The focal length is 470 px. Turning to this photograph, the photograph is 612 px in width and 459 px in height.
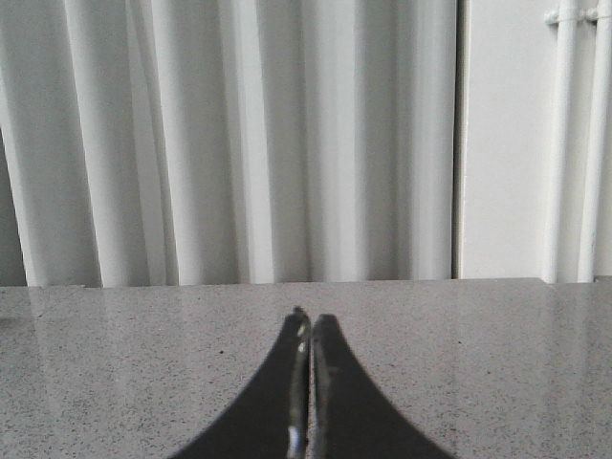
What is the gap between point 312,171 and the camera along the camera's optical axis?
706 millimetres

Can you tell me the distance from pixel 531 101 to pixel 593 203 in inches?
6.30

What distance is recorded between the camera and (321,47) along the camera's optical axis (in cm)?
66.2

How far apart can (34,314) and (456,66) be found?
661mm

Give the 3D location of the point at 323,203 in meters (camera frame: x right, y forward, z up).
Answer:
(0.022, 0.711, 0.025)

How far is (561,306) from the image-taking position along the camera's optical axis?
1.897 feet

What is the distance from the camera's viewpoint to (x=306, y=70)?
676 millimetres

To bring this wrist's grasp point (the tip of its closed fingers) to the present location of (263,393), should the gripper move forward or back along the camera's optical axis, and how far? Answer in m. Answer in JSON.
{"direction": "back", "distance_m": 0.039}

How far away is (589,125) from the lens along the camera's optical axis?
624 mm

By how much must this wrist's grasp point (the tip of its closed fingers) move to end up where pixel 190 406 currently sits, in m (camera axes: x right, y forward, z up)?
(-0.104, 0.293, -0.131)

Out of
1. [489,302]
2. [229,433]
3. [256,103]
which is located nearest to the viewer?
[229,433]

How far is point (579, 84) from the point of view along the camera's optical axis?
61.2cm

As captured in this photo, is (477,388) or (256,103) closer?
(477,388)

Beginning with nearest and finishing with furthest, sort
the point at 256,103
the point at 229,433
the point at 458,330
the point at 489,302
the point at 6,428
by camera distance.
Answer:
the point at 229,433 < the point at 6,428 < the point at 458,330 < the point at 489,302 < the point at 256,103

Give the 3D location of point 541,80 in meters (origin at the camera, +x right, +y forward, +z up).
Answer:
(0.308, 0.626, 0.184)

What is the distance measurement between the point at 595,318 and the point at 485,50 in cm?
36.1

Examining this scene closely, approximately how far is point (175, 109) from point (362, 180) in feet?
0.94

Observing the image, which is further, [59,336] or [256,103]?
[256,103]

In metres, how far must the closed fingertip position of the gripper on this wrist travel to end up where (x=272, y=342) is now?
0.42

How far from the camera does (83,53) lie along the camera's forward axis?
66.7 centimetres

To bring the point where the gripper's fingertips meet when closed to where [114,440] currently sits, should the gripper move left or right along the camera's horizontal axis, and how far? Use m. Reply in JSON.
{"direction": "left", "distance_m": 0.154}

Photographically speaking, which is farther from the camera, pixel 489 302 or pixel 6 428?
pixel 489 302

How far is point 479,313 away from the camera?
57.1 centimetres

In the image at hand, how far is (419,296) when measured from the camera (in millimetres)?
629

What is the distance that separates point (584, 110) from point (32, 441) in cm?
70.8

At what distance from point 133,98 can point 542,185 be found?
0.60 metres

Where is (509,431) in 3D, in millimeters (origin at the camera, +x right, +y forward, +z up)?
(151, 358, -161)
